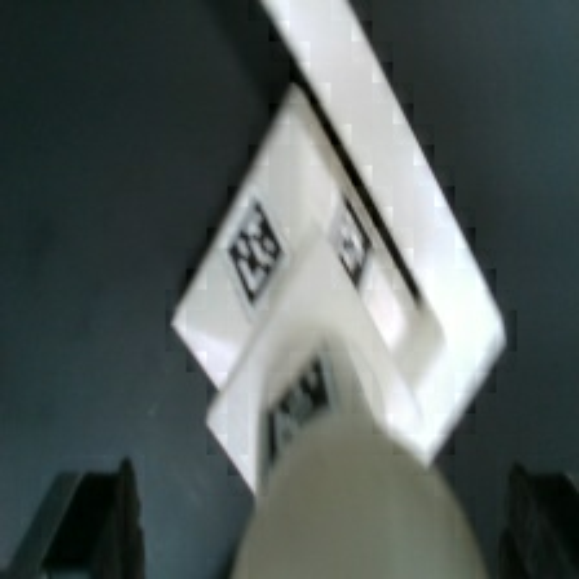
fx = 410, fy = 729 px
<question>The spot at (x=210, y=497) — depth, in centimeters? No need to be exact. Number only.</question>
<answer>22</answer>
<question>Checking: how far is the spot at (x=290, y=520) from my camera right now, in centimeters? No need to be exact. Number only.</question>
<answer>8</answer>
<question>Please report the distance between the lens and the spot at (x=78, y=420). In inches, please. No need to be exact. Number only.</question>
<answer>8</answer>
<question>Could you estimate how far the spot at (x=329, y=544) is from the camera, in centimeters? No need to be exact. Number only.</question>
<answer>7</answer>
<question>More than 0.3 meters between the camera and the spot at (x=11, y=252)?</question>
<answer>no</answer>
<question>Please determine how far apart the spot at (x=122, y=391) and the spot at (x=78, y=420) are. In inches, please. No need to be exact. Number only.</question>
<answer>1</answer>
